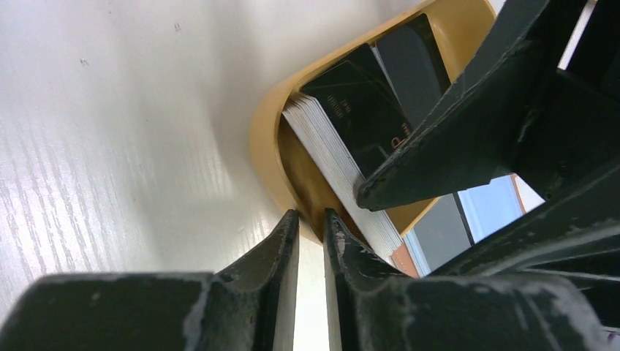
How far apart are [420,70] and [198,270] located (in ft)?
0.59

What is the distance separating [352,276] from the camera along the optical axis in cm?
7.2

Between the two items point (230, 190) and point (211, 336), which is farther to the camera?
point (230, 190)

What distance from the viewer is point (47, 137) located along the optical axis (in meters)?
0.13

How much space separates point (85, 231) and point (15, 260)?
0.079 ft

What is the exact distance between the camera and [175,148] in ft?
0.50

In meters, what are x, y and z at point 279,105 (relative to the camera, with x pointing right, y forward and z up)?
(-0.016, 0.144, 0.032)

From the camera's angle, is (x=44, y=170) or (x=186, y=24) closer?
(x=44, y=170)

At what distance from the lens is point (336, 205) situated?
16.1 centimetres

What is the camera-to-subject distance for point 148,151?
14.6cm

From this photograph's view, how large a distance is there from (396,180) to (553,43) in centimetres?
7.1

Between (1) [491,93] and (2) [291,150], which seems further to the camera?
(2) [291,150]

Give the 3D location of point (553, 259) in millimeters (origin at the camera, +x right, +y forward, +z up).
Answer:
(63, 83, -22)

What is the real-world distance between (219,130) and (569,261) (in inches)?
5.85

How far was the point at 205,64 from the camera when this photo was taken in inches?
6.18

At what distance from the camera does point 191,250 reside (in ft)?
0.52

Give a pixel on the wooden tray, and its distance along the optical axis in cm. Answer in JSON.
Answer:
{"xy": [265, 146], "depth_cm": 15.0}

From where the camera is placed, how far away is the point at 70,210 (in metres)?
0.13
